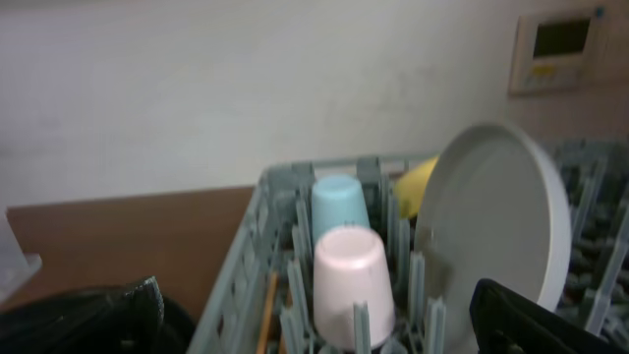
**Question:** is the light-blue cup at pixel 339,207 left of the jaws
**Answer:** No.

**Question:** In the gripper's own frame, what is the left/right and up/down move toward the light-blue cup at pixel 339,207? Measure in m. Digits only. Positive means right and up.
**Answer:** [0.029, -0.105]

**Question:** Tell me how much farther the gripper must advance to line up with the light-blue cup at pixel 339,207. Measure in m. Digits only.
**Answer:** 0.231

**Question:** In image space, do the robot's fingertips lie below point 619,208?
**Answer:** Yes.

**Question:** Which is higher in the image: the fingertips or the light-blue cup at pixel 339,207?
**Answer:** The light-blue cup at pixel 339,207.

